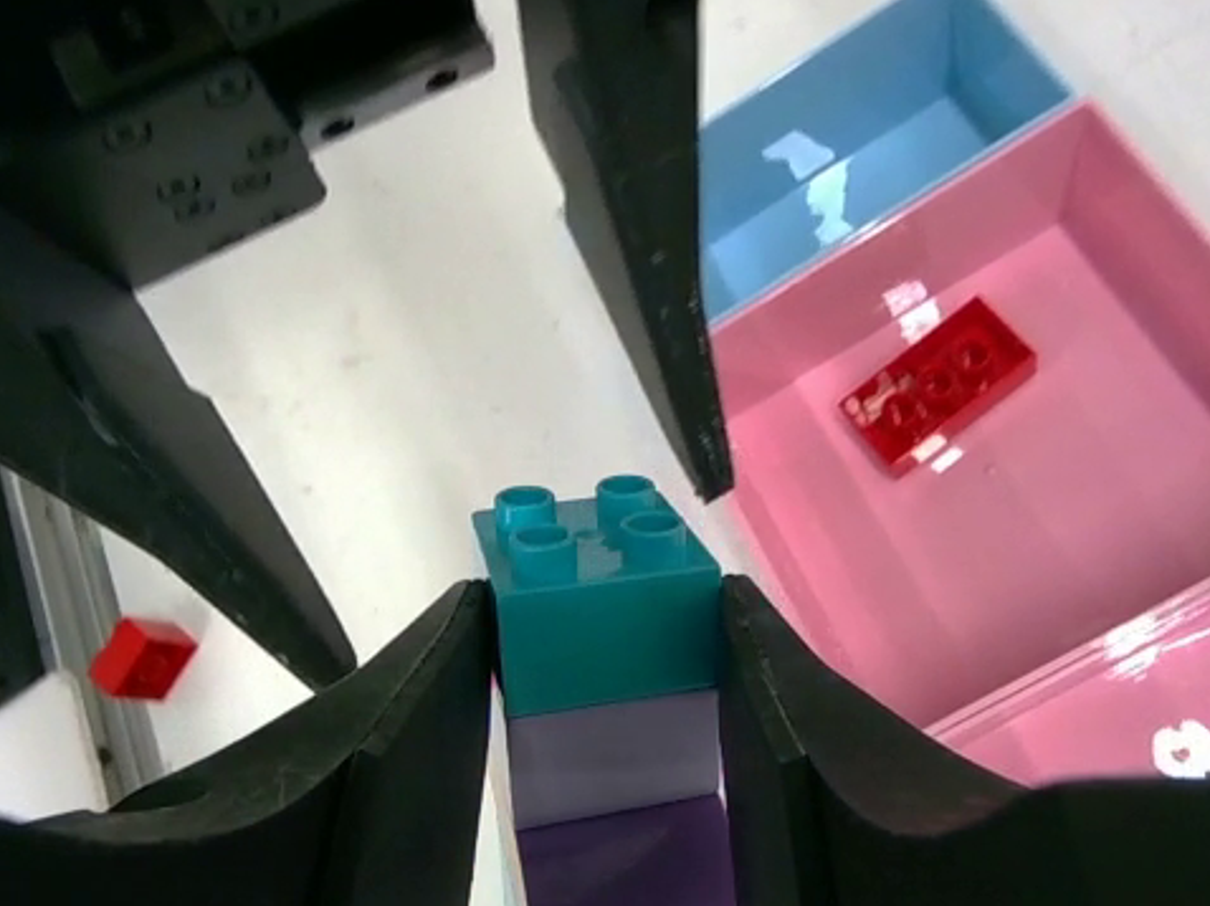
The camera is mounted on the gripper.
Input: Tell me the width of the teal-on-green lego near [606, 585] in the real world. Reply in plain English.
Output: I'd say 1.2 inches.
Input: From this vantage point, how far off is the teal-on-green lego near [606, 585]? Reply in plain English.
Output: 5.3 inches, roughly.
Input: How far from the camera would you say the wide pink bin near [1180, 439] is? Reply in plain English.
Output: I'd estimate 13.6 inches.
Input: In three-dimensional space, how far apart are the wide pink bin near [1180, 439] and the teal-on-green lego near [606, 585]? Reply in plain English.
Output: Straight line: 11.2 inches.
